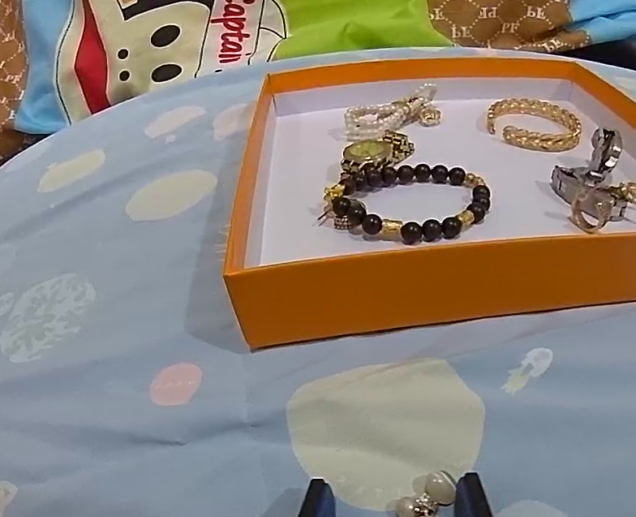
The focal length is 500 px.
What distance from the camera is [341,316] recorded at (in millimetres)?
155

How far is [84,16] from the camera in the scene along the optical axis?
1.266 ft

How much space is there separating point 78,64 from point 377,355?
1.334 feet

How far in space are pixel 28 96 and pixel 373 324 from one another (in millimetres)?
441

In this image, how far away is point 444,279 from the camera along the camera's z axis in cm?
14.7

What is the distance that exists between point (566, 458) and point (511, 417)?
0.066 feet

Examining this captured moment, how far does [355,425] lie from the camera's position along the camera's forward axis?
13.4cm

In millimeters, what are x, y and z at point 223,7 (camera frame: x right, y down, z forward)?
(-92, -234, 417)

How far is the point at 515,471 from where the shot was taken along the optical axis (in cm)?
11.4

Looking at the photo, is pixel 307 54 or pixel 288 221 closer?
pixel 288 221

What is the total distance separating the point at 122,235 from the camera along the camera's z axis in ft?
0.774

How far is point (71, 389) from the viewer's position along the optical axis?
16.3 centimetres

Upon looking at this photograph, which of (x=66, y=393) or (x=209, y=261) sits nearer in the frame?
(x=66, y=393)

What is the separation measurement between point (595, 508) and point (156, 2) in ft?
1.564

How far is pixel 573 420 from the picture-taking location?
0.402ft

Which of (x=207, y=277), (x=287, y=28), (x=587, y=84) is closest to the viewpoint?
(x=207, y=277)

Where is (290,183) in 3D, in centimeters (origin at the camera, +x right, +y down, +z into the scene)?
(-1.4, -3.7, 24.6)

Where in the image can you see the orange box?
(497, 290)
